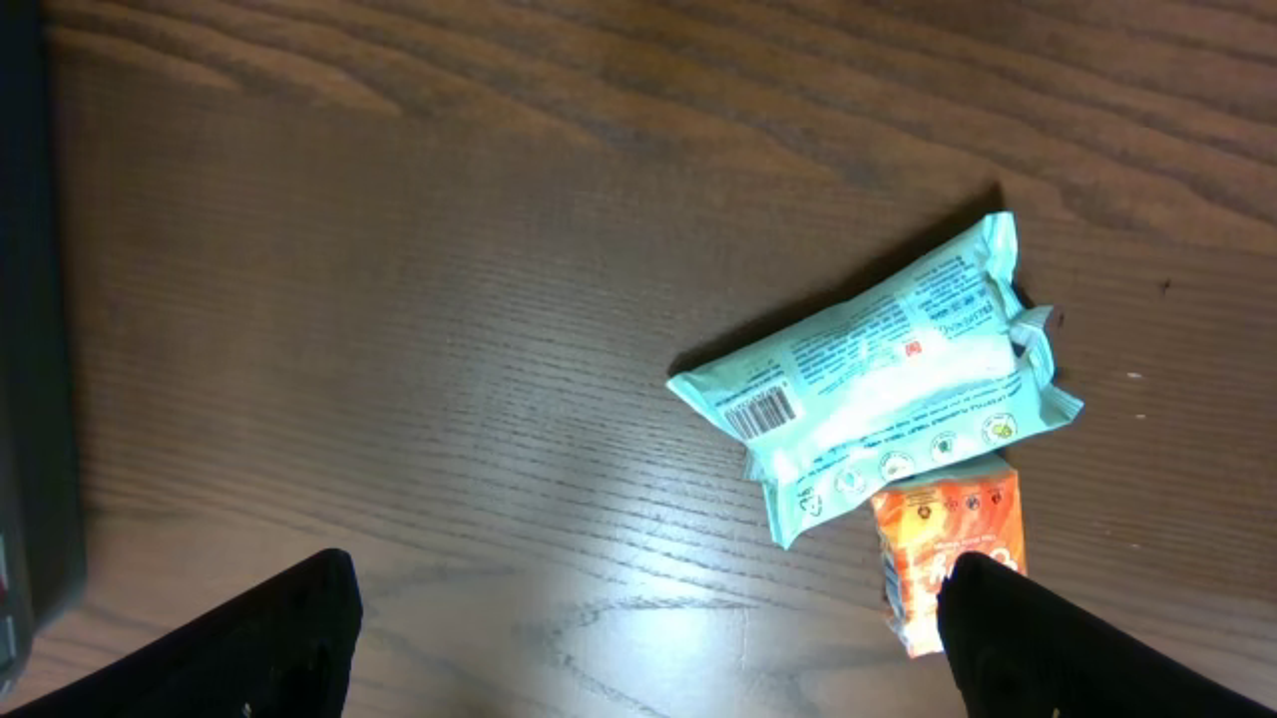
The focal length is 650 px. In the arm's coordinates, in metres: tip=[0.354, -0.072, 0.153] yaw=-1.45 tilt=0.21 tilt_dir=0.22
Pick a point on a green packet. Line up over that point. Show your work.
Green packet: at (898, 385)
Spot straight below the gripper: (649, 341)
Offset right in the image ≈ 0.089 m
Offset up in the image ≈ -0.009 m
Image right, in the arm's axes = (cos(yaw), sin(yaw)) = (cos(-1.45), sin(-1.45)) = (0.121, -0.993)
Image up, in the arm's axes = (-sin(yaw), cos(yaw)) = (0.993, 0.121)
Move = offset right × image right + offset up × image up = 0.089 × (0.121, -0.993) + (-0.009) × (0.993, 0.121) = (0.002, -0.089) m
Goal = tip + move = (0.354, -0.072) + (0.002, -0.089) = (0.356, -0.161) m
Length of the move = √(0.002² + (-0.089)²) = 0.089 m
Lined up already (within 0.02 m)? 0.089 ≥ 0.02, so no
